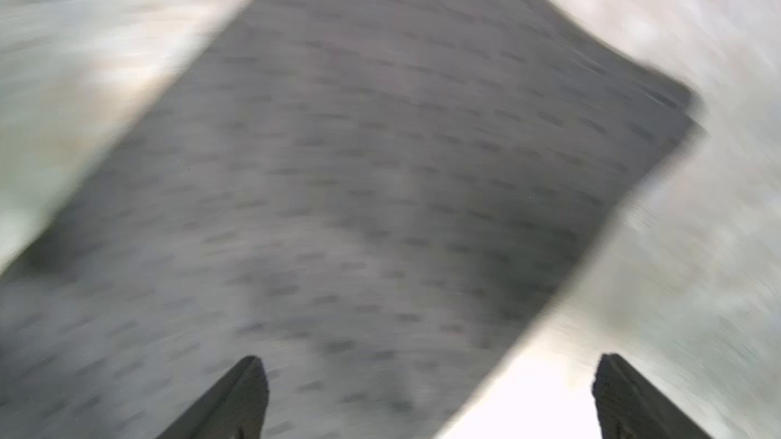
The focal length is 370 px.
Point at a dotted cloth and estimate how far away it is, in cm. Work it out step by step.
Location: (354, 199)
Endpoints: (127, 135), (448, 417)
Apparent size = sqrt((448 - 127)**2 + (417 - 135)**2) = 427 px
True size ~ 24.2 cm
Depth = focal length * true size / apparent size = 370 * 24.2 / 427 = 21.0 cm
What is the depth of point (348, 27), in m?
0.240
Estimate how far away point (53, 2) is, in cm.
24.3
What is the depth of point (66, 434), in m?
0.198
